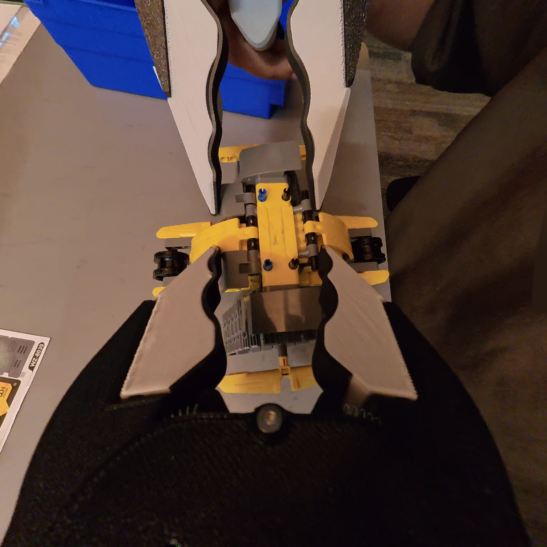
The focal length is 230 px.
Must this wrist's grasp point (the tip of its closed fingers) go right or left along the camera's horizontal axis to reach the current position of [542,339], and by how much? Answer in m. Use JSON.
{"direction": "right", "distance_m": 0.161}

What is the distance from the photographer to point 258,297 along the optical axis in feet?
0.433

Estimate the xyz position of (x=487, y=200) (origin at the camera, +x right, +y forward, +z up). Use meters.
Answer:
(0.180, 0.193, 0.062)

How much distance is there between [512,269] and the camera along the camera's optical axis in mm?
164

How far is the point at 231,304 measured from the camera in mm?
253

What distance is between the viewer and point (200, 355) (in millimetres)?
70

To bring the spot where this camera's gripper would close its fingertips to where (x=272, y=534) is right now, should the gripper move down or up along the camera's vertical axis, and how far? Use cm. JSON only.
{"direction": "down", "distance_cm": 5.7}

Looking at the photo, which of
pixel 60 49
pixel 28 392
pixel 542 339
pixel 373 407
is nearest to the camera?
pixel 373 407

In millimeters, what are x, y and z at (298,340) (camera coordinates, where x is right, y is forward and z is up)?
(15, 135, -39)

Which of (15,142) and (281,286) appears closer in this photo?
(281,286)

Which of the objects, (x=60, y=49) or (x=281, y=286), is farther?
(x=60, y=49)

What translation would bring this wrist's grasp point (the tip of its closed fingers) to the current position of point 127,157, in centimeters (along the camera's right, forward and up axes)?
(-19.2, 15.0, 13.8)

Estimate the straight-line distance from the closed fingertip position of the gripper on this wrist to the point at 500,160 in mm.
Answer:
203

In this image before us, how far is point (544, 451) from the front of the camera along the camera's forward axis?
0.452 feet

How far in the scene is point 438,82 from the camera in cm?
27.8

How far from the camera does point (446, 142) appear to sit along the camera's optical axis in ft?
4.411

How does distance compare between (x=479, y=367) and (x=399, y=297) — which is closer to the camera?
(x=479, y=367)

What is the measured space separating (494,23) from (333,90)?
9.40 inches

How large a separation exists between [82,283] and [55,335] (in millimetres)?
57

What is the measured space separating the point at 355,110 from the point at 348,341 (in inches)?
15.77

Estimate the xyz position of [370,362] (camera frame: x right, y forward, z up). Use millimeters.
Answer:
(29, 69, -27)

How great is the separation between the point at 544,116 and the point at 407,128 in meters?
1.535

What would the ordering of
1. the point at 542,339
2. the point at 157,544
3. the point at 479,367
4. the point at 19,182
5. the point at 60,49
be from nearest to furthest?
the point at 157,544, the point at 542,339, the point at 479,367, the point at 19,182, the point at 60,49

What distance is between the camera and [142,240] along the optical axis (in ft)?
0.889

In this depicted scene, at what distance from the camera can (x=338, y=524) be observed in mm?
38

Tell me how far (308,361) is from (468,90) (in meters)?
0.377

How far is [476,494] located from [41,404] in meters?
0.321
